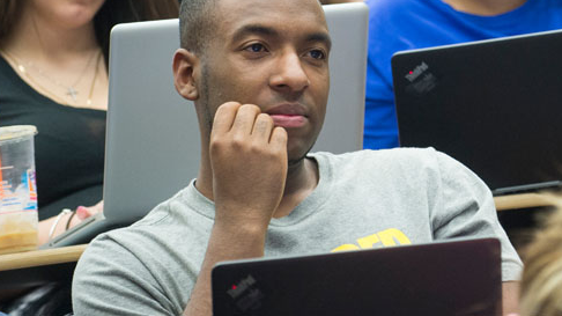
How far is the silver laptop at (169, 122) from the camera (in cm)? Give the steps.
Edges: (107, 113), (363, 113)
Physical size ≈ 33.4 cm
Apparent size = 363 - 107 = 256 px
Focal length ≈ 3990 px
Distance = focal length · physical size / apparent size = 3990 · 33.4 / 256 = 520.6 cm
